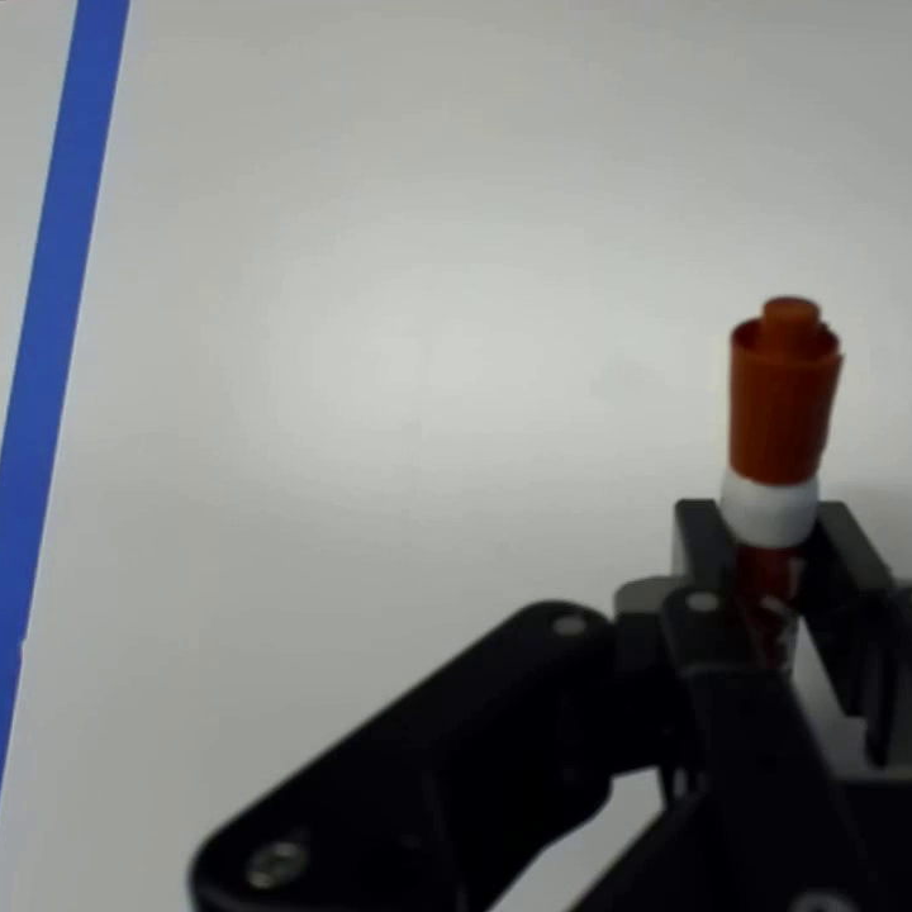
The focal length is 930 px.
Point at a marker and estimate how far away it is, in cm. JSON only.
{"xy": [783, 343], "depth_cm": 13.2}
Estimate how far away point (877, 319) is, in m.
0.222
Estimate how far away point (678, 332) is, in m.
0.238
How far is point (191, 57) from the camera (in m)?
0.306
